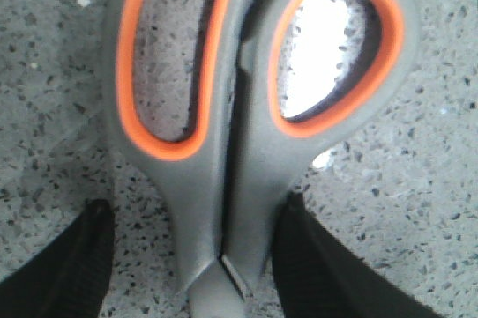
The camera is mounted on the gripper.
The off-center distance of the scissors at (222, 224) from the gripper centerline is 0.8 cm to the right.
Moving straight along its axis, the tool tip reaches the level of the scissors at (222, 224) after 0.7 cm.
